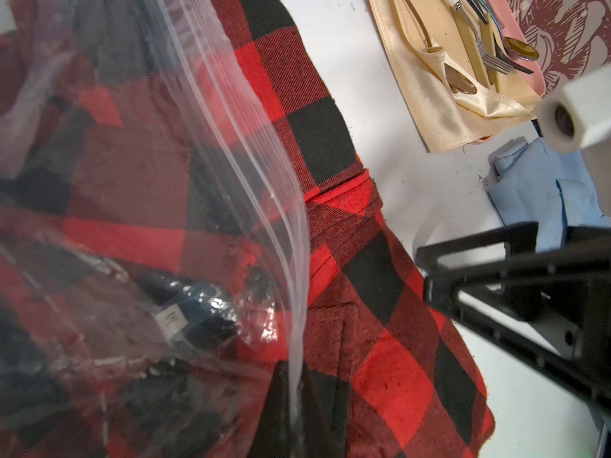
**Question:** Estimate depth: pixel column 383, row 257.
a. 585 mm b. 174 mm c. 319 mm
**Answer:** b. 174 mm

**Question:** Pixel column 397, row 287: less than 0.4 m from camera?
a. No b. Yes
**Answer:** b. Yes

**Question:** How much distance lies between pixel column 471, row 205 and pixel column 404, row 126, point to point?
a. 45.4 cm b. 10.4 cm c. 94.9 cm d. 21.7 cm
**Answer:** b. 10.4 cm

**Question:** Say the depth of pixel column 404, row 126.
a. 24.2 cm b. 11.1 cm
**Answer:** a. 24.2 cm

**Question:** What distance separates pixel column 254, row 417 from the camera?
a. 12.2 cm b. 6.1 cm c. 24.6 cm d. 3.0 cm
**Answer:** a. 12.2 cm

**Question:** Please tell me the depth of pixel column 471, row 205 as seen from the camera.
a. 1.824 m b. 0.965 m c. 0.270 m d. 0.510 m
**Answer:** c. 0.270 m

